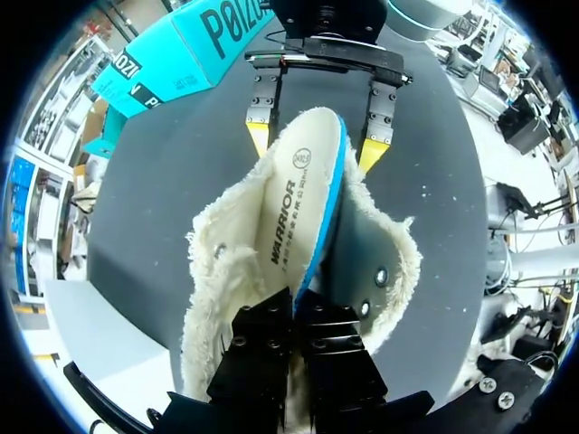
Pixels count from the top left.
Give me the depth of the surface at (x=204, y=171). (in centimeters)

19.8 centimeters

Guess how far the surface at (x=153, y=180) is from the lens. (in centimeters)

21.1 centimeters

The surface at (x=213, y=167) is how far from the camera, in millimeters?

197 millimeters

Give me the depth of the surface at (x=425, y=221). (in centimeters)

15.6 centimeters

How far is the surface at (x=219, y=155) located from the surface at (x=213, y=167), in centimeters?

1.7 centimeters

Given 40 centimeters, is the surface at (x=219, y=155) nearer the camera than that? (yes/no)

Yes

